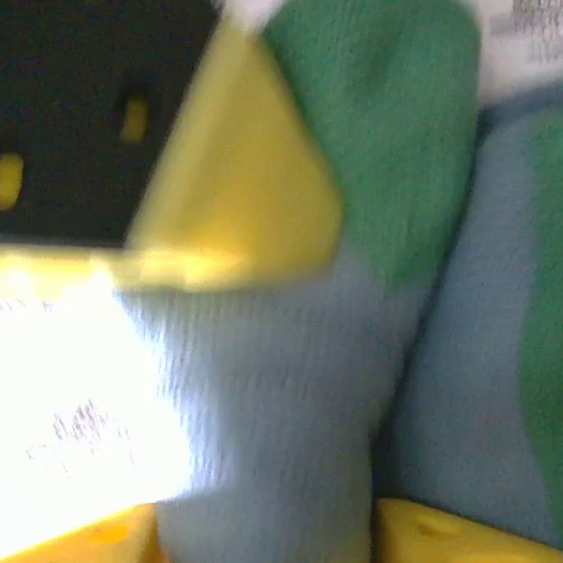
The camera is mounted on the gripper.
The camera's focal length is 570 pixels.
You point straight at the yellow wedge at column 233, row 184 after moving 0 inches to the left and 2 inches up.
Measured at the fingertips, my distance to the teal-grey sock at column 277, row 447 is 1 inch.
